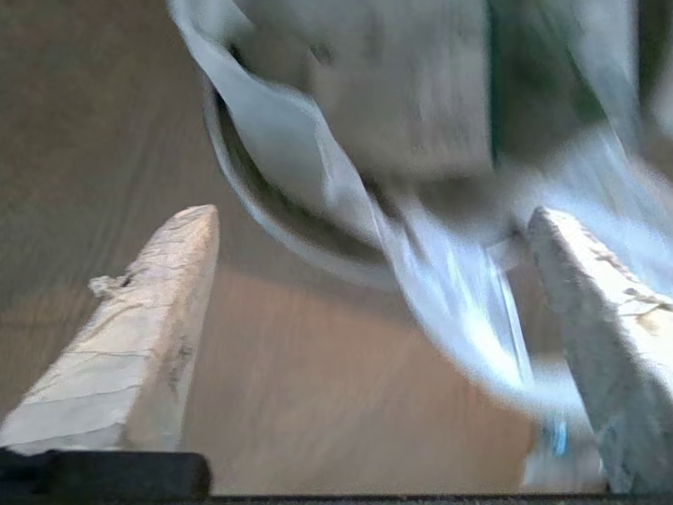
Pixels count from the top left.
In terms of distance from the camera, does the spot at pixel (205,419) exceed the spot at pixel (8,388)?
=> Yep
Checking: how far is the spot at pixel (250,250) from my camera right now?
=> About 0.589 metres
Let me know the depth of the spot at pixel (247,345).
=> About 0.655 metres
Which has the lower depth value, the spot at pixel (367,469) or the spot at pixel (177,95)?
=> The spot at pixel (177,95)
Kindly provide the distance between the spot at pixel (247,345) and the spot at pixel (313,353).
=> About 0.098 metres
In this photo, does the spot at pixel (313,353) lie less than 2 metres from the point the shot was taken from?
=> Yep
